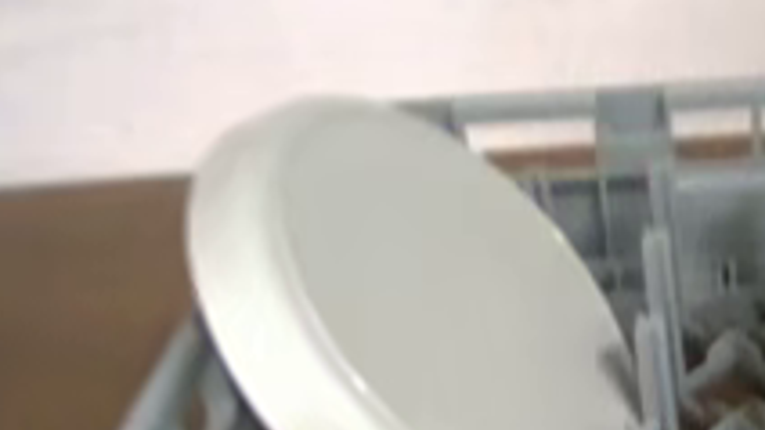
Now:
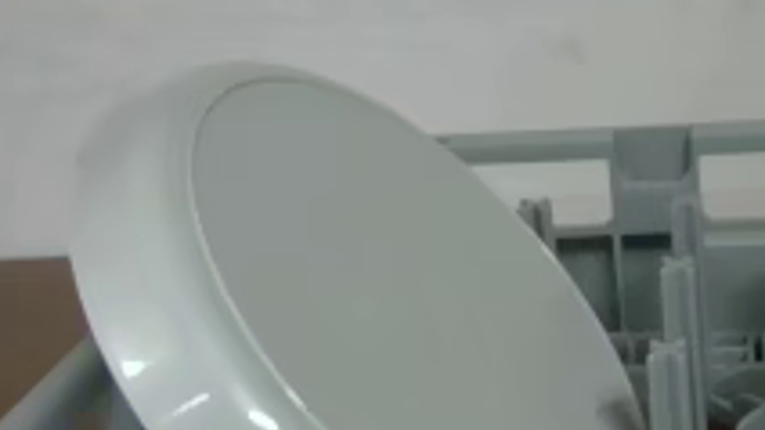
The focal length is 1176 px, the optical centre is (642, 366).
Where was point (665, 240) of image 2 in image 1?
[644, 189]
